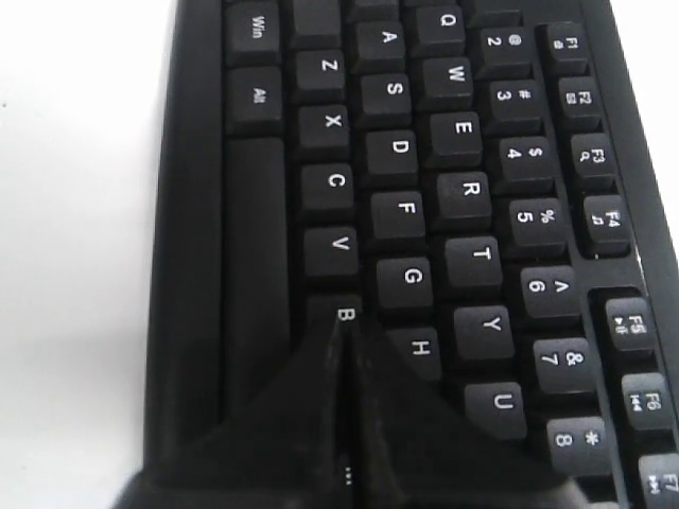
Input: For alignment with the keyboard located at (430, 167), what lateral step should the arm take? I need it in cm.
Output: About 2.5 centimeters to the right, I think.
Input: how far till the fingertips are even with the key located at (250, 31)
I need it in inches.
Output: Around 2.9 inches forward.
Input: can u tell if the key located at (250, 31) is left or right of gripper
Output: Left, judging by the image.
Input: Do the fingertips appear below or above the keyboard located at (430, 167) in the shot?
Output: In the shot, the fingertips are below the keyboard located at (430, 167).
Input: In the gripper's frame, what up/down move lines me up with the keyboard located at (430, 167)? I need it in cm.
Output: It's 3.9 centimeters up in the gripper's frame.
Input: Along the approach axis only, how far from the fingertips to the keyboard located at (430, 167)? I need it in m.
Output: The keyboard located at (430, 167) is 0.047 meters ahead.
